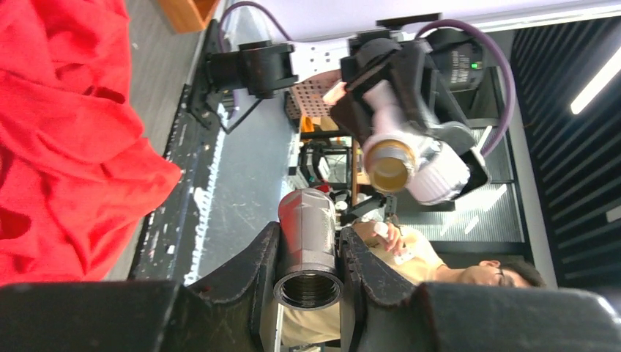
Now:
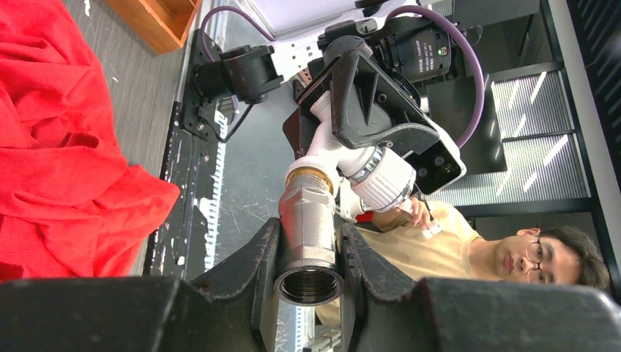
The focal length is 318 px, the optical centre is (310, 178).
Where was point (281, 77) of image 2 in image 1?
[296, 77]
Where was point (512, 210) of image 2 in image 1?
[456, 248]
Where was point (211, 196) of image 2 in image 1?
[205, 188]
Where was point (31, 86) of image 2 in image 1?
[67, 25]
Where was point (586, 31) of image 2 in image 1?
[526, 96]
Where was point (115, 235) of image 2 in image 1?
[115, 208]
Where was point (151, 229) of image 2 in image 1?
[149, 209]
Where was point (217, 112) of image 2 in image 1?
[221, 104]
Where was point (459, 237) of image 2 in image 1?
[426, 262]
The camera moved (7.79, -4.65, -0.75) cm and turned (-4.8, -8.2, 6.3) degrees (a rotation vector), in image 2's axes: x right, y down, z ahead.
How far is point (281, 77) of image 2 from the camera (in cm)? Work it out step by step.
In image 1: (296, 77)
Lens distortion: small
Without the rotation = (296, 77) rotated by (4.8, 8.2, -6.3) degrees = (329, 46)
Shift in x = 329 - 281 = 48 px
Pixels from centre = 329 - 310 = 19 px
Depth = (focal length * move right - pixels from centre * move ahead) / shift = (318 * 7.79 - 19 * (-0.75)) / 48 = (2477.22 - (-14.25)) / 48 = 2491.47 / 48 = 51.9 cm
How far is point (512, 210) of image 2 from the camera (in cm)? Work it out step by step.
In image 1: (456, 248)
Lens distortion: small
Without the rotation = (456, 248) rotated by (4.8, 8.2, -6.3) degrees = (519, 205)
Shift in x = 519 - 512 = 7 px, too small to triangulate
Depth by eye ≈ 347.7 cm
